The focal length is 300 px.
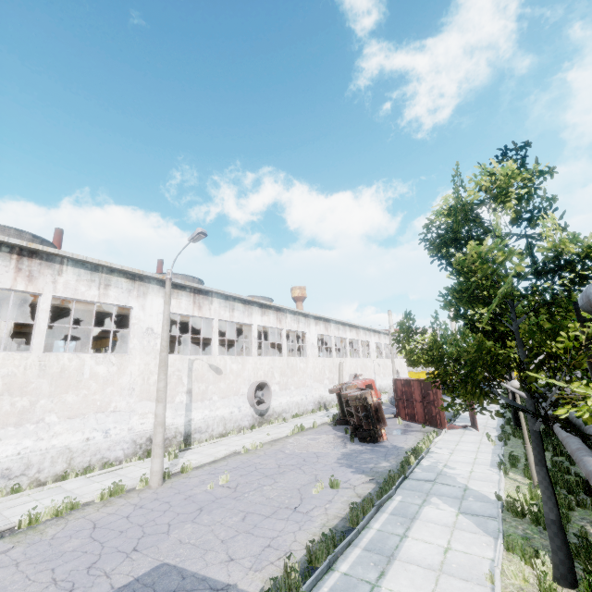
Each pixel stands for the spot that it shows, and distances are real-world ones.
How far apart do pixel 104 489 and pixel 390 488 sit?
10.1m

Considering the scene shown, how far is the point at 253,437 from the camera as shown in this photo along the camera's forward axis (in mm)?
19703

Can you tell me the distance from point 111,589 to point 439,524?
7841mm

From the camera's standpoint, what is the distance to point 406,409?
22.9 m

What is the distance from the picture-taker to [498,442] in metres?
15.7

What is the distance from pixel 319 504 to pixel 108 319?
28.2 m

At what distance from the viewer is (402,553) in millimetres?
6777

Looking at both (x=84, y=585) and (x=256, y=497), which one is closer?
(x=84, y=585)

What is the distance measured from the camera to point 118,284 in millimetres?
16141

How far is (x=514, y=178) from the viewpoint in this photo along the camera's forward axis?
6.85 metres

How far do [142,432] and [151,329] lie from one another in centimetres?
551

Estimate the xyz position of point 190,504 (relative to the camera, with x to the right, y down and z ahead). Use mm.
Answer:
(-3525, 6942, 9852)

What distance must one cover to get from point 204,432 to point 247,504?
10.4m

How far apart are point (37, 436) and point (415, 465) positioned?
15.8m

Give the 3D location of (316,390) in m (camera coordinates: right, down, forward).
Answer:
(2.15, 9.81, 30.62)

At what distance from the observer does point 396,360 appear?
54.7 m

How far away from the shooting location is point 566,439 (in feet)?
36.2

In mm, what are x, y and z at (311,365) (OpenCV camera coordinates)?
(1577, 7215, 30578)

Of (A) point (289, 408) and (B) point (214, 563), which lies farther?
(A) point (289, 408)

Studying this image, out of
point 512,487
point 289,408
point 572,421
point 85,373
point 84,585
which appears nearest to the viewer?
point 84,585

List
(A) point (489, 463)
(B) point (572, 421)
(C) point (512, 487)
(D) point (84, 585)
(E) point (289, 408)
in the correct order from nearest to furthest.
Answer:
(D) point (84, 585)
(C) point (512, 487)
(A) point (489, 463)
(B) point (572, 421)
(E) point (289, 408)

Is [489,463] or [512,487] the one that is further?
[489,463]

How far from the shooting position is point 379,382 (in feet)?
150
